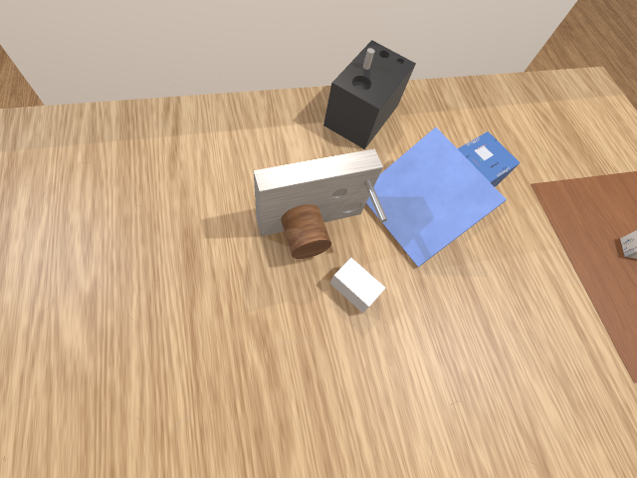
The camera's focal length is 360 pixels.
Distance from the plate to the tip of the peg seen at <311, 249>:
1.8 inches
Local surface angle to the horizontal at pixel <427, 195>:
33 deg
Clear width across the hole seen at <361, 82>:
1.0 inches
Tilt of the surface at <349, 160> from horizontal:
0 deg
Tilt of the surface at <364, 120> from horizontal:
90 deg
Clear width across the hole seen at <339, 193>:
0.7 inches
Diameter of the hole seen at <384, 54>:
0.6 inches
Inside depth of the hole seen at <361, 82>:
0.4 inches
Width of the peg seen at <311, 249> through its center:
1.9 inches
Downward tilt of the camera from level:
64 deg
